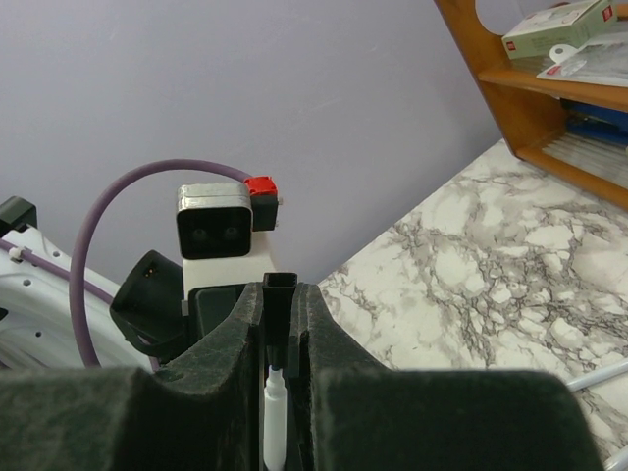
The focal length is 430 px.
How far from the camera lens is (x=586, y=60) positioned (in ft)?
1.45

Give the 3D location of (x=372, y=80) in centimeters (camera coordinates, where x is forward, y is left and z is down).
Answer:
(71.5, -9.7, -25.9)

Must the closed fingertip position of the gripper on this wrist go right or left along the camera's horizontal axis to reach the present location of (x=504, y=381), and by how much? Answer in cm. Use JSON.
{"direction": "right", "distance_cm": 2.6}

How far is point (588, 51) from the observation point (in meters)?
0.46

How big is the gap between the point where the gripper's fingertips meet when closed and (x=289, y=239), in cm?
62.8

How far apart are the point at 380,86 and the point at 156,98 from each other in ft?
1.19

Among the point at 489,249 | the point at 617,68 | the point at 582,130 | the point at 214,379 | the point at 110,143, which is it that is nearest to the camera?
the point at 214,379

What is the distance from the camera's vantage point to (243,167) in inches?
28.16

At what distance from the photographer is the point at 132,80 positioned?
2.081 feet

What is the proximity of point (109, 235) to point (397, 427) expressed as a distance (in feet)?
2.48

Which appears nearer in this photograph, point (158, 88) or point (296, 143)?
point (158, 88)

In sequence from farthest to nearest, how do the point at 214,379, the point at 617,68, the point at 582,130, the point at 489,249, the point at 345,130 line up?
the point at 345,130
the point at 582,130
the point at 489,249
the point at 617,68
the point at 214,379

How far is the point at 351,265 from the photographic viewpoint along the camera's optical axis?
744mm

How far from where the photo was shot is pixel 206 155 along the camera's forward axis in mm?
695

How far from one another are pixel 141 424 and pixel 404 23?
2.533ft

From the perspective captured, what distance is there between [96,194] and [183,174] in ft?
0.46

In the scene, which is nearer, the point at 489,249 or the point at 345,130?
the point at 489,249

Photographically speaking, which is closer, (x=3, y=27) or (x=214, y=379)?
(x=214, y=379)

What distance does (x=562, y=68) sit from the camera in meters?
0.46

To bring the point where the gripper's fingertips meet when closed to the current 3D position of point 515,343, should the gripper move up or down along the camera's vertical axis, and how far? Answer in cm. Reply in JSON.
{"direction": "down", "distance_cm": 9.1}

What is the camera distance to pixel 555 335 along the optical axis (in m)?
0.42

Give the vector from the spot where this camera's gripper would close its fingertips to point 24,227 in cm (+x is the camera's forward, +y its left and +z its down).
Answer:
(21.9, 24.7, -2.7)

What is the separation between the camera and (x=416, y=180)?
793mm

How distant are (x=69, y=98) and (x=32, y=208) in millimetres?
317

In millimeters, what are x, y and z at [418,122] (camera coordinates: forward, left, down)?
(758, -185, -201)

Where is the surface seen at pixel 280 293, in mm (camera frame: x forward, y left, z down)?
(130, 10, 18)

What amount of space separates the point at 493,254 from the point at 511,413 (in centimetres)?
56.2
